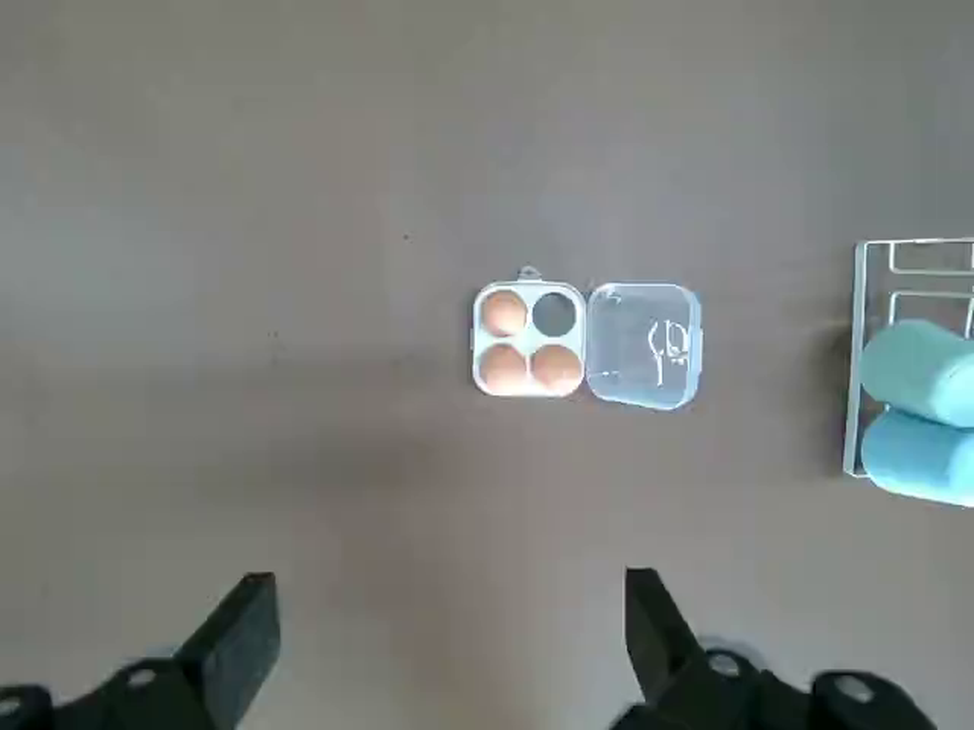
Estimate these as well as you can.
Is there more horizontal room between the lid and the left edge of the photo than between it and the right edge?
yes
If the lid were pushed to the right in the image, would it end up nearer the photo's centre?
no
